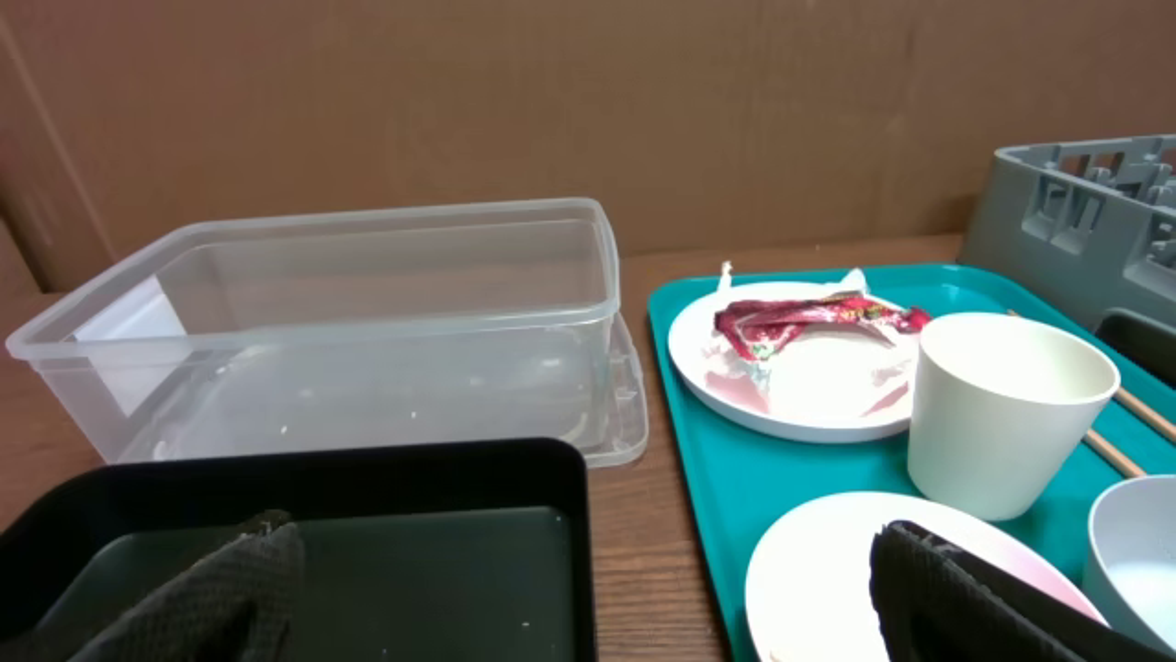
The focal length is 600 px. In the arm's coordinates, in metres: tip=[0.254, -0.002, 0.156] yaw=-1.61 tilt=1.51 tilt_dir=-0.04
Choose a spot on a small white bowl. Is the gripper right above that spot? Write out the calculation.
Small white bowl: at (1129, 609)
Spot straight below the gripper: below the picture
Error right in the picture: about 0.183 m
Error up in the picture: about 0.064 m
Picture right, in the arm's axes = (cos(yaw), sin(yaw)) = (cos(-1.61), sin(-1.61)) = (-0.039, -0.999)
Picture up, in the arm's axes = (-sin(yaw), cos(yaw)) = (0.999, -0.039)
Move = error right * picture right + error up * picture up = 0.183 * (-0.039, -0.999) + 0.064 * (0.999, -0.039) = (0.057, -0.185) m
Target = tip + move = (0.254, -0.002) + (0.057, -0.185) = (0.311, -0.187) m
Distance to move = sqrt(0.057^2 + (-0.185)^2) = 0.194 m
Lined up (within 0.02 m)? 0.194 >= 0.02, so no
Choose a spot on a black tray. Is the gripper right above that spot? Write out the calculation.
Black tray: at (443, 525)
Spot straight below the gripper: below the picture
Error right in the picture: about -0.082 m
Error up in the picture: about 0.156 m
Picture right, in the arm's axes = (cos(yaw), sin(yaw)) = (cos(-1.61), sin(-1.61)) = (-0.039, -0.999)
Picture up, in the arm's axes = (-sin(yaw), cos(yaw)) = (0.999, -0.039)
Move = error right * picture right + error up * picture up = -0.082 * (-0.039, -0.999) + 0.156 * (0.999, -0.039) = (0.159, 0.076) m
Target = tip + move = (0.254, -0.002) + (0.159, 0.076) = (0.413, 0.074) m
Distance to move = sqrt(0.159^2 + 0.076^2) = 0.176 m
Lined up (within 0.02 m)? 0.176 >= 0.02, so no
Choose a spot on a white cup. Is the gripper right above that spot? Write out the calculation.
White cup: at (1002, 403)
Spot straight below the gripper: below the picture
Error right in the picture: about 0.174 m
Error up in the picture: about 0.138 m
Picture right, in the arm's axes = (cos(yaw), sin(yaw)) = (cos(-1.61), sin(-1.61)) = (-0.039, -0.999)
Picture up, in the arm's axes = (-sin(yaw), cos(yaw)) = (0.999, -0.039)
Move = error right * picture right + error up * picture up = 0.174 * (-0.039, -0.999) + 0.138 * (0.999, -0.039) = (0.131, -0.179) m
Target = tip + move = (0.254, -0.002) + (0.131, -0.179) = (0.385, -0.181) m
Distance to move = sqrt(0.131^2 + (-0.179)^2) = 0.222 m
Lined up (within 0.02 m)? 0.222 >= 0.02, so no
